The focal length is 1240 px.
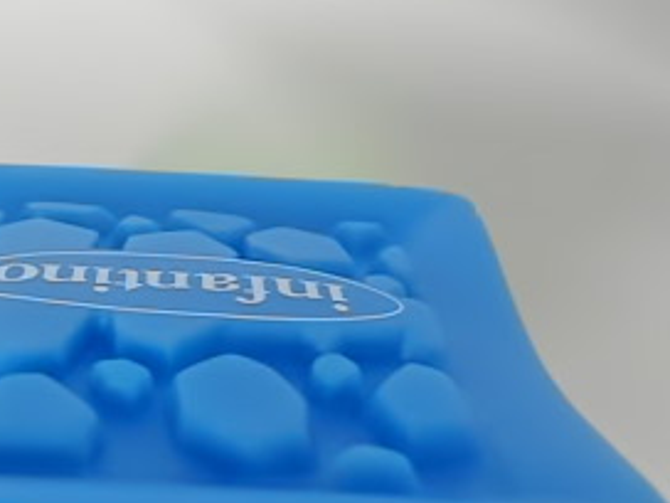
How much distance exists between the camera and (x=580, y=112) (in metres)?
0.22

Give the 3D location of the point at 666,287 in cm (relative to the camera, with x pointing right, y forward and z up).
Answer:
(5.9, 23.6, -0.6)

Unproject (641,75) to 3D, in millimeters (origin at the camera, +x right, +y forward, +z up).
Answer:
(52, 220, 30)

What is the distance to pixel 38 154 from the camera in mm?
214

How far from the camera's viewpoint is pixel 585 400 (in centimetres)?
24.4

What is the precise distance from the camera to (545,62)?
218 mm

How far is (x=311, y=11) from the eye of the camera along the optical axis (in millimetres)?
209

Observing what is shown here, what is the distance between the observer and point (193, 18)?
208mm

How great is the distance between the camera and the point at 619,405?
0.804 feet

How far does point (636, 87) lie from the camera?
22.1 centimetres

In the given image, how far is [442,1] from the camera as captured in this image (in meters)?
0.21
